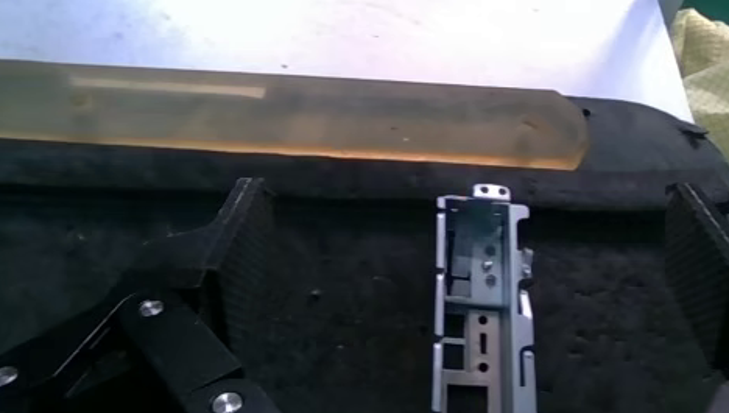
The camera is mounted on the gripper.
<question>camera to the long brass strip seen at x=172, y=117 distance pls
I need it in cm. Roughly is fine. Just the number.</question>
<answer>30</answer>
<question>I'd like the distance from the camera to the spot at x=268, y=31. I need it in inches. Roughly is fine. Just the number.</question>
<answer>15</answer>
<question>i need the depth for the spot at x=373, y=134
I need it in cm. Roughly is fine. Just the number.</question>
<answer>30</answer>
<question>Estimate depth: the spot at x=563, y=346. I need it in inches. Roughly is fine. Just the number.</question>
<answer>10</answer>
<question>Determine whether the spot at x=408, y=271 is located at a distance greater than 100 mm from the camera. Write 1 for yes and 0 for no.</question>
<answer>1</answer>
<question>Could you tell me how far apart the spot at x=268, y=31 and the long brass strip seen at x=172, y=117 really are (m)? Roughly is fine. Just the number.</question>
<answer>0.09</answer>
